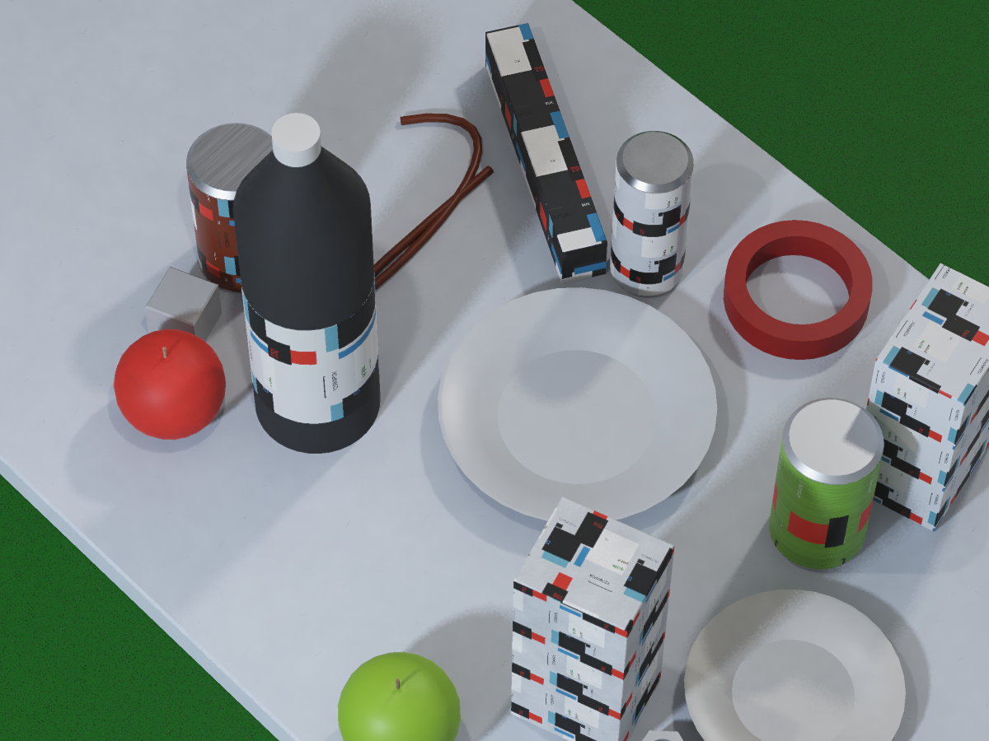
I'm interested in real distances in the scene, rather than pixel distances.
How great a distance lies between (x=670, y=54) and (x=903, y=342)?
4.883 feet

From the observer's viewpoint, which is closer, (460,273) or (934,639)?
(934,639)

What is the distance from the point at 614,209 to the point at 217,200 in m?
0.277

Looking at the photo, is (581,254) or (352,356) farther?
(581,254)

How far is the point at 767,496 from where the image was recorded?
2.163m

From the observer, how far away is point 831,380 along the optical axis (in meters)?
2.214

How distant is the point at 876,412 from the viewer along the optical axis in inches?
81.71

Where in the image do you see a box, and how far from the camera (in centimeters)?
[589, 625], 191.7 centimeters

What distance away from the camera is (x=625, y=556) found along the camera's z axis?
192.7cm

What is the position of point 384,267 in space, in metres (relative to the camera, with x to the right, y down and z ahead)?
(-0.079, -0.074, 2.262)

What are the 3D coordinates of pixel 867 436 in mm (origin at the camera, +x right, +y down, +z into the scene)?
(243, 43, 2046)

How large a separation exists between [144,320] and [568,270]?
0.304m

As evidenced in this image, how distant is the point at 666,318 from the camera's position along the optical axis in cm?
221.7

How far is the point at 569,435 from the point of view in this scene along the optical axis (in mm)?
2184

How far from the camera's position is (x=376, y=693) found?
2.000 meters

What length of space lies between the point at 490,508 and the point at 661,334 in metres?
0.179

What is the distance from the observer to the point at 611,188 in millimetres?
2304

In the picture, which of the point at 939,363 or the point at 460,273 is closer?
the point at 939,363
